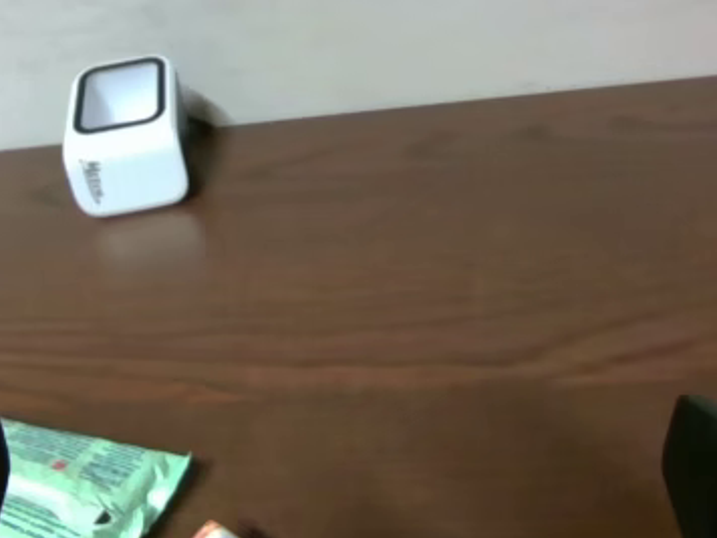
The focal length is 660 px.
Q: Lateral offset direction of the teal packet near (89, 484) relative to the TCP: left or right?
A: Left.
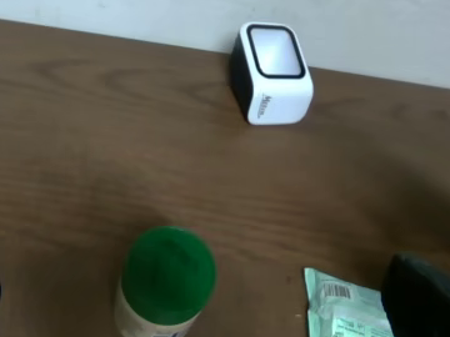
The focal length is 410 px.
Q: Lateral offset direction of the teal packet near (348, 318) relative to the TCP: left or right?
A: Right.
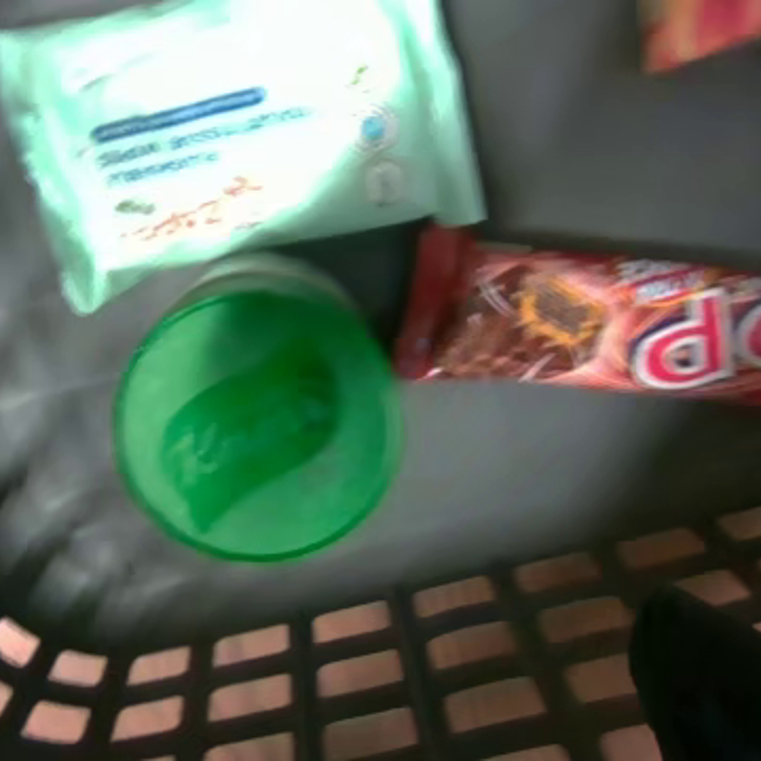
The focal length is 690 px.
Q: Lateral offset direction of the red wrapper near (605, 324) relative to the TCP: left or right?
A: Right.
